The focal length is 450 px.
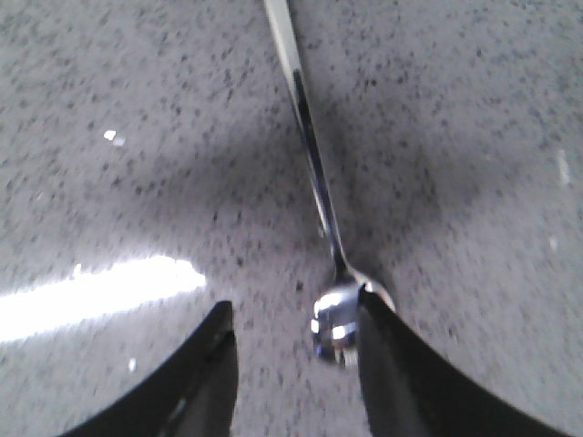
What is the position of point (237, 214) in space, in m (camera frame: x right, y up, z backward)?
(-0.021, -0.003, -0.180)

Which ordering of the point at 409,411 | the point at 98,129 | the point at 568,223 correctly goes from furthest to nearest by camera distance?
the point at 568,223
the point at 98,129
the point at 409,411

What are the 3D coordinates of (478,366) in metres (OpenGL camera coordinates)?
(0.085, -0.071, -0.201)

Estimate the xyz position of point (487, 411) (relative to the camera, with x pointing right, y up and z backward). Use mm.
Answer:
(29, -29, -66)

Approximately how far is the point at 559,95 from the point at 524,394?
0.13 meters

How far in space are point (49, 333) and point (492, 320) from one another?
18.5 cm

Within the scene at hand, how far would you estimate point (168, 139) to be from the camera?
17.3cm

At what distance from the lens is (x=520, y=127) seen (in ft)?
0.62

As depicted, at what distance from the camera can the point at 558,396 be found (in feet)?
0.68

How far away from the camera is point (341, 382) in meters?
0.20

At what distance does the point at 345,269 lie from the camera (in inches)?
7.39

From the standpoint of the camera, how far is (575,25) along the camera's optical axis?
186 mm

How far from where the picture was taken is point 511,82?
0.19 metres

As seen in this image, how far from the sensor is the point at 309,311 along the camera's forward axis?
0.19 meters

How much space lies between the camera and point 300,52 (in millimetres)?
174

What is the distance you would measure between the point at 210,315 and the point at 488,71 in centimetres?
15.2

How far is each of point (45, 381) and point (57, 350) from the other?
14 mm

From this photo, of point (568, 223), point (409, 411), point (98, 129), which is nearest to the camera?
point (409, 411)

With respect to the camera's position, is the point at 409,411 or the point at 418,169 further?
the point at 418,169

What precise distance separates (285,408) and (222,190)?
0.320 feet

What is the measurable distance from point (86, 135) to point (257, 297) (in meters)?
0.09

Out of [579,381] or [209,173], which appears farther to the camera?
[579,381]

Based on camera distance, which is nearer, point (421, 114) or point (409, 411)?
point (409, 411)
